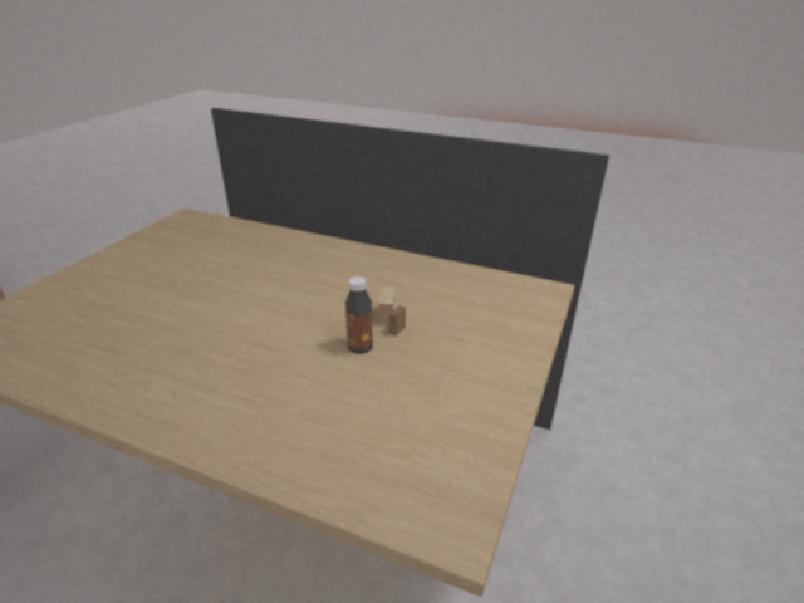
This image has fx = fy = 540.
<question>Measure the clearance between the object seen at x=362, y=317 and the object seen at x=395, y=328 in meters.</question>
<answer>0.046</answer>
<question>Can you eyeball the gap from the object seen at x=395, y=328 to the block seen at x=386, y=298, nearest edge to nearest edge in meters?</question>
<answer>0.009</answer>
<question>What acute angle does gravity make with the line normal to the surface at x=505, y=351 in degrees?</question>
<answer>0</answer>
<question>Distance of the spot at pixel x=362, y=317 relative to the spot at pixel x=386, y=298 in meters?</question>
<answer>0.132</answer>
